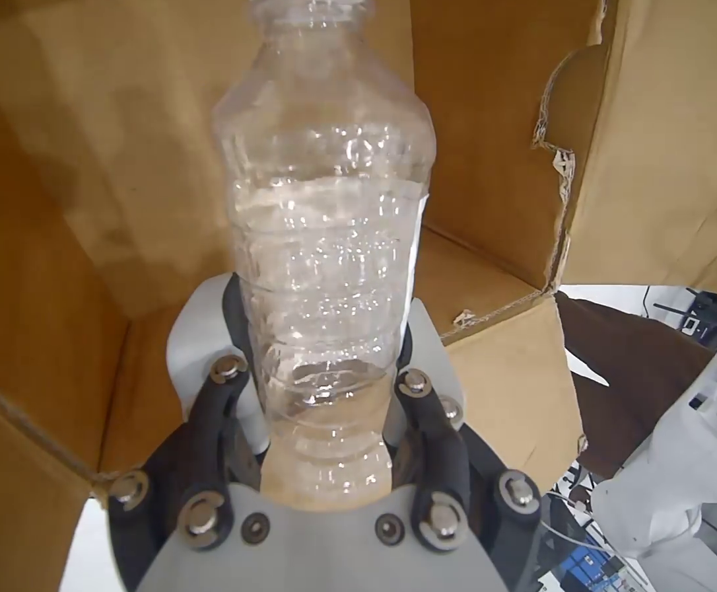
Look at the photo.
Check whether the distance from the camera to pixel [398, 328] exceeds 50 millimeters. yes
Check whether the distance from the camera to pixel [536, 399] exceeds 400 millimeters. no
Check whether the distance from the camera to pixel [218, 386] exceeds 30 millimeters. yes
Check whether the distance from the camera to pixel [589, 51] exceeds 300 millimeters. no
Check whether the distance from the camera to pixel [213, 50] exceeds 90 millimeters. yes
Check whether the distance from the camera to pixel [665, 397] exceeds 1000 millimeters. no
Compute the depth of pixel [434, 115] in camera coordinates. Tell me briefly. Approximately 262 millimeters.
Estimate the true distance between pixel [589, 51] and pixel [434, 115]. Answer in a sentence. It comes to 119 millimeters.
